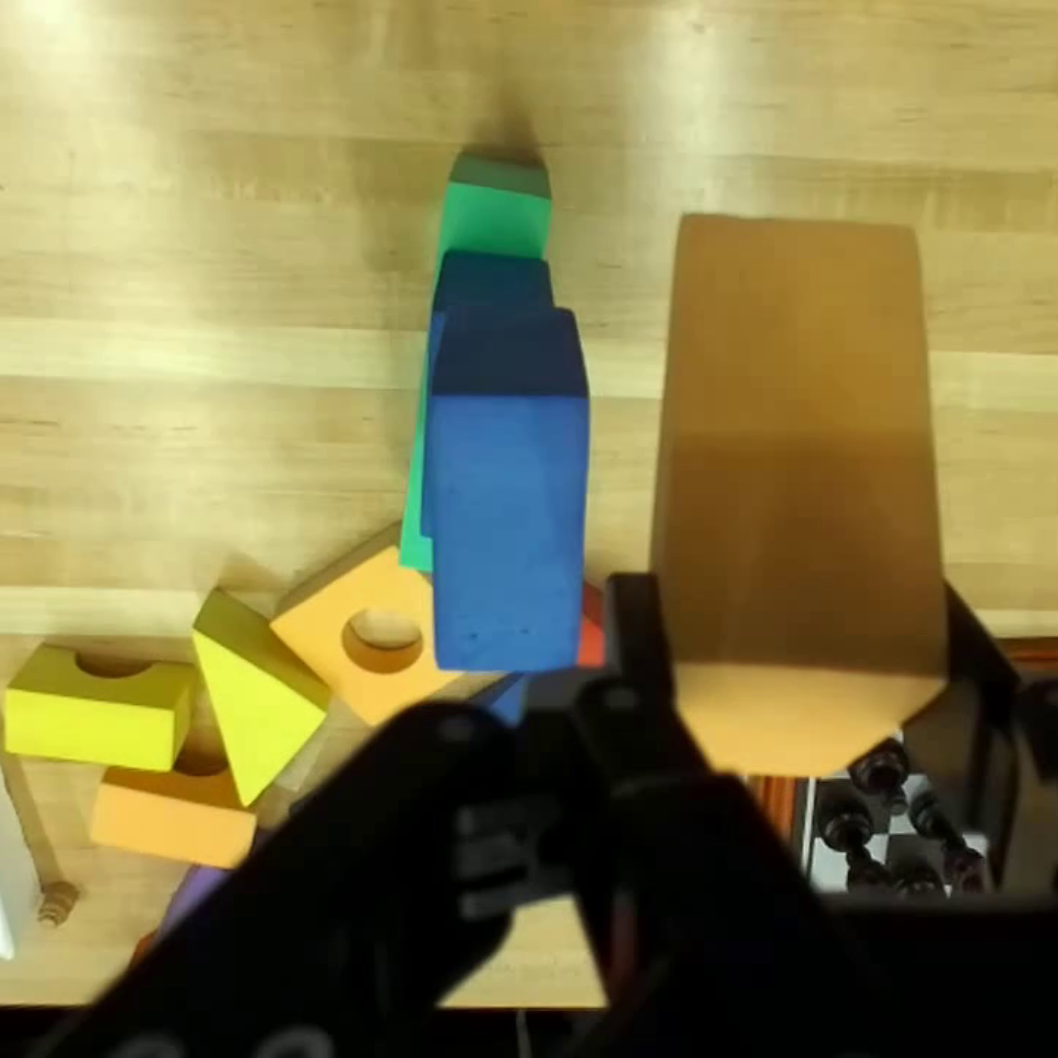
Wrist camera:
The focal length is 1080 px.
From the image, the width of the orange block is estimated at 4.1cm.
The estimated width of the yellow wedge is 4.8cm.
The estimated depth of the yellow arch from the camera is 49.2cm.
From the lens, the yellow wedge is about 48.9cm away.
